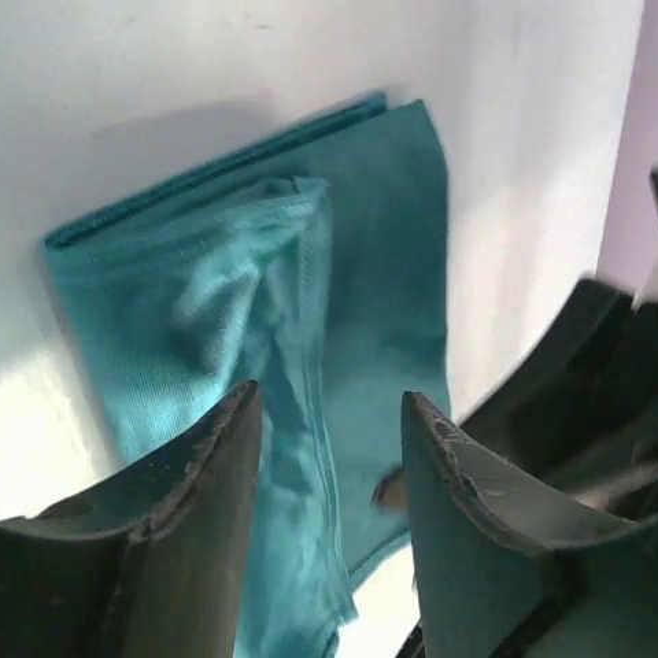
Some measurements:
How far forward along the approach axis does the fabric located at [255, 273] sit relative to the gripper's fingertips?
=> 37 millimeters
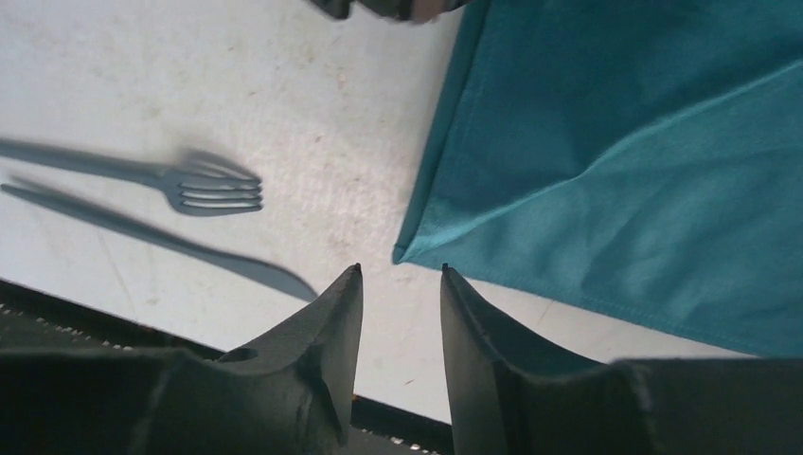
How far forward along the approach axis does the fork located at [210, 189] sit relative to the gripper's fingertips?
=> 60 millimeters
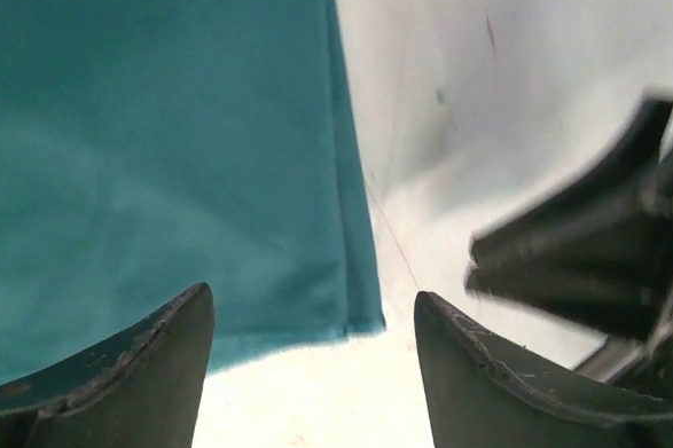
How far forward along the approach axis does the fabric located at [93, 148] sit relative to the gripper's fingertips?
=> 95 millimeters
